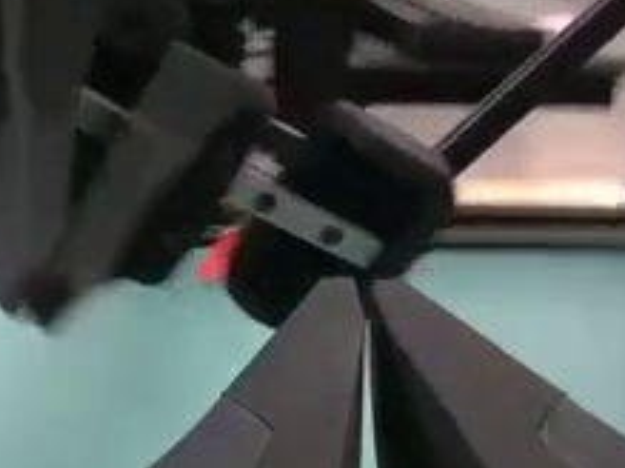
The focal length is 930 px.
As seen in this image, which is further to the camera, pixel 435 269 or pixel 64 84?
pixel 435 269

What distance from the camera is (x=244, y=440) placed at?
0.07 meters

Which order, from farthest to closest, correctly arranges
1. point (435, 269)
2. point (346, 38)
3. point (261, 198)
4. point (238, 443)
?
point (346, 38)
point (435, 269)
point (261, 198)
point (238, 443)

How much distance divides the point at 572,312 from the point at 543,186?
0.20 metres

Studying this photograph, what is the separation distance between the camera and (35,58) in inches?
7.33

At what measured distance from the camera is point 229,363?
0.48 m

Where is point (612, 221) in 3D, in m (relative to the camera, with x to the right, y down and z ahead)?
(0.201, -0.010, 0.631)

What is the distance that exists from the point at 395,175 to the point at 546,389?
0.535 feet

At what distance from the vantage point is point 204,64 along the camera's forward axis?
207 millimetres

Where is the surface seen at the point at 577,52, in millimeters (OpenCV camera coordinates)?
(163, -112, 568)

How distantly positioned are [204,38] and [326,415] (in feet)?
0.56

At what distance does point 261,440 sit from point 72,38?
14.5 cm

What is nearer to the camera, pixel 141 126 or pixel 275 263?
pixel 141 126

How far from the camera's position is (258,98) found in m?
0.21

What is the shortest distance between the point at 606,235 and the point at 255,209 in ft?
1.42

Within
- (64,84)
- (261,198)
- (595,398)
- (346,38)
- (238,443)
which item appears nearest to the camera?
(238,443)

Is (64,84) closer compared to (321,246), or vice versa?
(64,84)

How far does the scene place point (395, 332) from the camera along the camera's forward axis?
0.299 feet

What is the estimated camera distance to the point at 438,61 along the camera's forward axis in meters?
0.95

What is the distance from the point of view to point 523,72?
0.58 m

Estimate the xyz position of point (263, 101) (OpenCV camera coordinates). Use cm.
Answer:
(-1.1, -3.1, 21.3)

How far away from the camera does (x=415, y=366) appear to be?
83 mm

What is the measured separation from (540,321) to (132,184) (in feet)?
1.26
